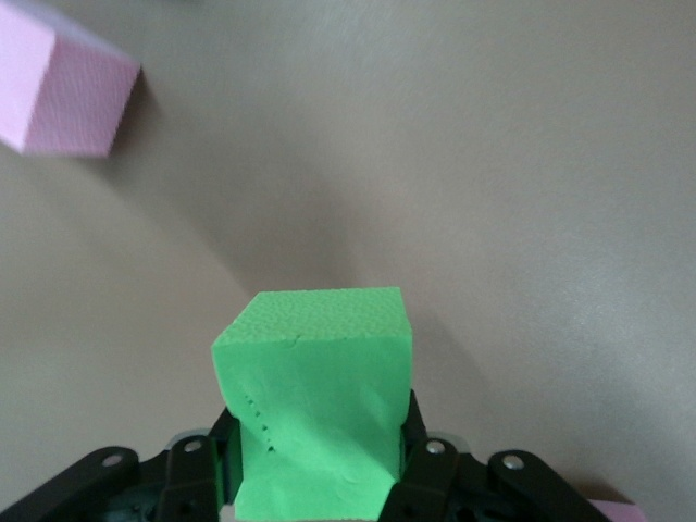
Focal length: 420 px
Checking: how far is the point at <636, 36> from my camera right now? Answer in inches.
Estimated at 7.9 inches.
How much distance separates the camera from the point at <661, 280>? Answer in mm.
The point at <661, 280> sits about 223 millimeters away.
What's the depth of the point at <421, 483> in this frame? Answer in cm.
Around 9.4 centimeters.
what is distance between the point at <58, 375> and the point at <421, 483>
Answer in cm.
32.3 centimeters
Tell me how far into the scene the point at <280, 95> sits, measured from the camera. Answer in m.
Close to 0.237 meters.
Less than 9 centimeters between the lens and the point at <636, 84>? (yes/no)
No
